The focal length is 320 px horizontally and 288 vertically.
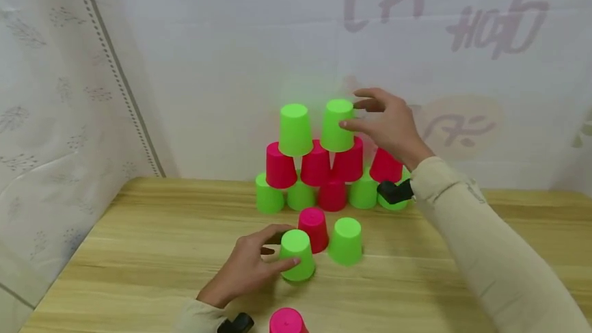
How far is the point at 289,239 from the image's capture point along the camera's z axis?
0.492 m

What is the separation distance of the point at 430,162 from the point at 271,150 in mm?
269

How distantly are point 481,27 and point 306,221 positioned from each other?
0.427 metres

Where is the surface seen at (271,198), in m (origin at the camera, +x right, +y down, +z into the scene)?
(-0.049, 0.070, 0.640)

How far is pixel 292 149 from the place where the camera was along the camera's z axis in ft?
1.811

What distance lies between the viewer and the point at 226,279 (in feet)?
1.408

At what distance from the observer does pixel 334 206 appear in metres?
0.668

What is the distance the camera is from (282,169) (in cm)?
58.6

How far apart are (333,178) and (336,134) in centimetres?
11.4

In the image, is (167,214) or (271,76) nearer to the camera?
(271,76)

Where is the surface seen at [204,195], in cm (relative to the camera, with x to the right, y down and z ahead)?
(-19.8, 7.0, 69.4)

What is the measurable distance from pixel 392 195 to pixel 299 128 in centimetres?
18.5

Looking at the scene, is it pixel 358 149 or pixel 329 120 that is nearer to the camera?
pixel 329 120

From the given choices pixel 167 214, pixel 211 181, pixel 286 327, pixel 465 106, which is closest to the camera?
pixel 286 327

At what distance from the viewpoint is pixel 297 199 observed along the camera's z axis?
0.650m

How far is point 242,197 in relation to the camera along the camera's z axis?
695mm

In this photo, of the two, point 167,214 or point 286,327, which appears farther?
point 167,214

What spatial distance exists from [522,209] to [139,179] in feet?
2.713

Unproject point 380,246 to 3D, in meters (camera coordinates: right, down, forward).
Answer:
(0.156, 0.164, 0.602)

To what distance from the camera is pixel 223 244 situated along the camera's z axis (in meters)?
0.599

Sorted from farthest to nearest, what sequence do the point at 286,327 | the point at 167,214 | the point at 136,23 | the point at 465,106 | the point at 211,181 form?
the point at 211,181
the point at 167,214
the point at 465,106
the point at 136,23
the point at 286,327

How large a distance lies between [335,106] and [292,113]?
7.3 centimetres

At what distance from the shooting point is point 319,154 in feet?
1.872
